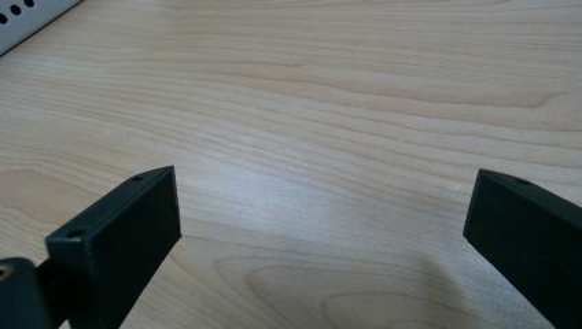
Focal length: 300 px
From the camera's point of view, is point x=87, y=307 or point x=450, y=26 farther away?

point x=450, y=26

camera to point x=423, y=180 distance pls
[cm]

roughly 12.9 cm

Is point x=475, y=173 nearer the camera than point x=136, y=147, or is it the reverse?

point x=475, y=173

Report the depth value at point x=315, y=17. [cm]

roughly 22.6 cm

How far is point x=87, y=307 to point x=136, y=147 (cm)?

roughly 12.8 cm

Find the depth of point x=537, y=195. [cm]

roughly 7.0 cm

